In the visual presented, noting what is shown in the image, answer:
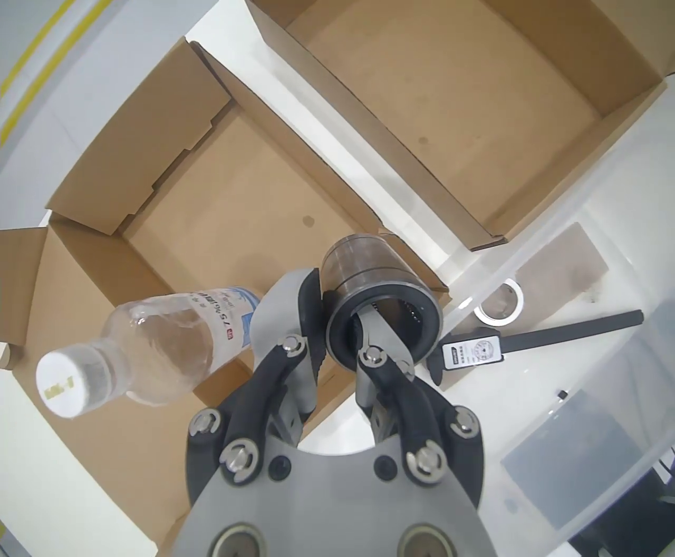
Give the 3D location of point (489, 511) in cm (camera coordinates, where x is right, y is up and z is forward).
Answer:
(17.6, -24.7, 26.1)

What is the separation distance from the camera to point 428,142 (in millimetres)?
250

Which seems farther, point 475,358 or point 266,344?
point 475,358

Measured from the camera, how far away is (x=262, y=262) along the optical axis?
271 millimetres

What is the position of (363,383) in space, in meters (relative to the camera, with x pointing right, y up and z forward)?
(0.012, -0.034, 0.092)

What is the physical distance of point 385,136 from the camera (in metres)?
0.21

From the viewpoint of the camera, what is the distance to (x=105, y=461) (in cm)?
29.4

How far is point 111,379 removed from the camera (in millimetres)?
106

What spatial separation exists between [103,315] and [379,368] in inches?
10.73

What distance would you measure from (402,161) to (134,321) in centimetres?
22.8

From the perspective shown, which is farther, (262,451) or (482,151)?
(482,151)

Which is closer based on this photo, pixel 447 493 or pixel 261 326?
pixel 447 493

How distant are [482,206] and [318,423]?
257 millimetres

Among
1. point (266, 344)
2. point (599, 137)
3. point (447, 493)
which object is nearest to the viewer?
point (447, 493)

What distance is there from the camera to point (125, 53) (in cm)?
28.4

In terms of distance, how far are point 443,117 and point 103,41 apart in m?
0.44

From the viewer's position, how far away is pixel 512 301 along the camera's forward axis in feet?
0.79

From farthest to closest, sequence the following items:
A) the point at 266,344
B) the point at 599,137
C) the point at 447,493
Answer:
the point at 599,137 > the point at 266,344 > the point at 447,493

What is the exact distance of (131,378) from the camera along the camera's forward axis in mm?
118

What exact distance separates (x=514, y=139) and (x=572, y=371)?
247mm

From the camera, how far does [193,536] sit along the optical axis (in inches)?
1.89

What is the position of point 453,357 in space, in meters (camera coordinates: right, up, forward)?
(0.116, -0.064, 0.239)

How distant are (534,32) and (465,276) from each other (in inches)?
10.27
